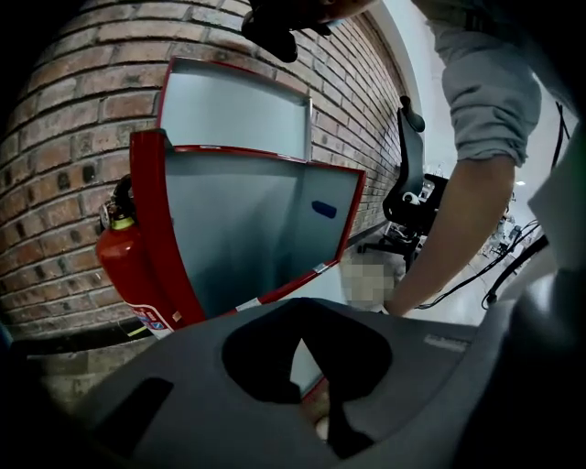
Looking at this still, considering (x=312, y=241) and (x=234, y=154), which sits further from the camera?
(x=312, y=241)

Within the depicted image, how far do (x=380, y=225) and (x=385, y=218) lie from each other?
20.9cm

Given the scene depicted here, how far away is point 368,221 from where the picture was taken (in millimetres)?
1170

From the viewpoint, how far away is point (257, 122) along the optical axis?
0.850 ft

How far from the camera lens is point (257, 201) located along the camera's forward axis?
327mm

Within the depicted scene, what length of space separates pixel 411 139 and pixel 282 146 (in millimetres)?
912

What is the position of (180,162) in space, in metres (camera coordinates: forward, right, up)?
(0.184, -0.199, 0.122)

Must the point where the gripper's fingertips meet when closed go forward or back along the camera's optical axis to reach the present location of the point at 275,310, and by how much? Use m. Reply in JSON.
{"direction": "back", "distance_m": 0.029}

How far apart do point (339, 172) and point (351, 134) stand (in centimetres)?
40.9

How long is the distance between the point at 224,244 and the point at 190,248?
0.079 m

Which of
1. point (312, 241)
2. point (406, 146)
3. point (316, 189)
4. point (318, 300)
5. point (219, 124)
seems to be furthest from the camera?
point (406, 146)

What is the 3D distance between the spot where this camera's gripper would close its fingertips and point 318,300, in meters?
0.017

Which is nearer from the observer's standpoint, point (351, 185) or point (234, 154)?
point (234, 154)

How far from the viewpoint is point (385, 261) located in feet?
2.905

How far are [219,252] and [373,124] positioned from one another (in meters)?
0.944

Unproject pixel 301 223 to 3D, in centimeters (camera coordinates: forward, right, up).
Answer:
(43.2, 2.0, 2.7)

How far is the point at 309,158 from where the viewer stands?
396mm

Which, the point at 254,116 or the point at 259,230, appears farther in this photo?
the point at 259,230

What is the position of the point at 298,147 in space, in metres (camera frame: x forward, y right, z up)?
(0.356, 0.008, 0.240)

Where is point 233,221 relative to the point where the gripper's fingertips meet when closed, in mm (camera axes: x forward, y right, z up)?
(196, -151, 80)

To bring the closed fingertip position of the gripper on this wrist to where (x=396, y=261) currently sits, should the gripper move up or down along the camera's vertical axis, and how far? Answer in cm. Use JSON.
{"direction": "down", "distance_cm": 16.6}

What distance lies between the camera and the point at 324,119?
395mm

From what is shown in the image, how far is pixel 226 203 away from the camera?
0.277 meters

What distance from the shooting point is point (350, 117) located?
46.6 centimetres

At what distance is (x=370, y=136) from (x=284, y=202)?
685 millimetres

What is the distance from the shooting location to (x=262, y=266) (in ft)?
1.404

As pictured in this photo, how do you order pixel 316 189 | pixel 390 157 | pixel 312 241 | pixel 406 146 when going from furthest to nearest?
pixel 390 157 → pixel 406 146 → pixel 312 241 → pixel 316 189
